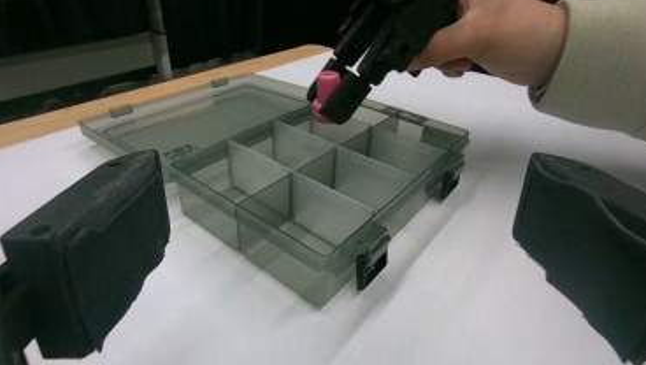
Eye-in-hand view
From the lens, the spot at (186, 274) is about 9 inches away.
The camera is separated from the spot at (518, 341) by 8 inches.
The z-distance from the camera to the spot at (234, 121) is 15 inches.
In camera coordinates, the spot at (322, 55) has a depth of 25 inches.
